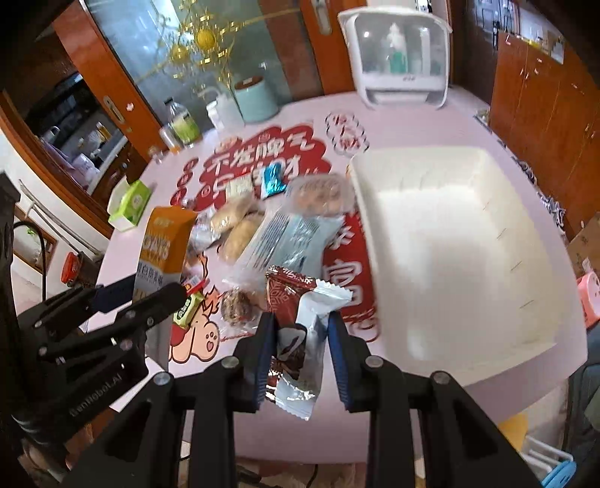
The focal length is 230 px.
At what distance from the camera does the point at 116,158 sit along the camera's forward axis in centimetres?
116.2

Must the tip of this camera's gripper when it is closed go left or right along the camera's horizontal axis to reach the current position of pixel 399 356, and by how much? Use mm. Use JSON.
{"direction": "right", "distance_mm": 120}

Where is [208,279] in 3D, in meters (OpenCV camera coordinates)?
(-0.160, 0.036, 0.375)

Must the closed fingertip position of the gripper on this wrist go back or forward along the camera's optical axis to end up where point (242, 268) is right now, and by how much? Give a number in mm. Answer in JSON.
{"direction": "forward", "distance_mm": 178}

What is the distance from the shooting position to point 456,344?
0.752 feet

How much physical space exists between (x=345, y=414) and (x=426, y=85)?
707 mm

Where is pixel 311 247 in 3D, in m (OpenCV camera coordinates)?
(0.015, -0.014, 0.307)

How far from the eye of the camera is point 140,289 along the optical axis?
0.450 feet

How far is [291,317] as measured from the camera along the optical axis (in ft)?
0.385

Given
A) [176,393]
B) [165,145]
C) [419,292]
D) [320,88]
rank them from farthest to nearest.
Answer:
[165,145] > [320,88] > [419,292] > [176,393]

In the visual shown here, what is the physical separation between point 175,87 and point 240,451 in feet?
3.203

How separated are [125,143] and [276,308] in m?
1.980

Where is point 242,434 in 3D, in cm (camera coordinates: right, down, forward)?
(-8.0, 24.3, 24.0)

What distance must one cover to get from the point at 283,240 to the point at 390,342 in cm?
20.1

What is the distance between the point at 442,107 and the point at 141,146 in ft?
3.602

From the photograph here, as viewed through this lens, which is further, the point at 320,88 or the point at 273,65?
the point at 320,88

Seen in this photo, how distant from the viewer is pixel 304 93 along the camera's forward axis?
0.637m

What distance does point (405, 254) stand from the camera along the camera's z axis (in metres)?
0.306

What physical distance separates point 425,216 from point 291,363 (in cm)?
32.0

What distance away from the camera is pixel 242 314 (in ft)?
0.990

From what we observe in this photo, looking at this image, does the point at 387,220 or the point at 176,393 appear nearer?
the point at 176,393

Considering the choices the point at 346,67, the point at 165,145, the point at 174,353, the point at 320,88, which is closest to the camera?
the point at 174,353

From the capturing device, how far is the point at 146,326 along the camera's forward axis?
0.333 feet

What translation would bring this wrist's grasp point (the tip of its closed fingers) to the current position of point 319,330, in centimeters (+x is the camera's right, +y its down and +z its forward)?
(0.8, 0.0, -1.8)

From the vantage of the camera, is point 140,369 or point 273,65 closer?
point 140,369

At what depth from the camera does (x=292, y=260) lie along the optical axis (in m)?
0.304

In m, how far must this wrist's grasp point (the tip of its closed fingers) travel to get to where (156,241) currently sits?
0.110
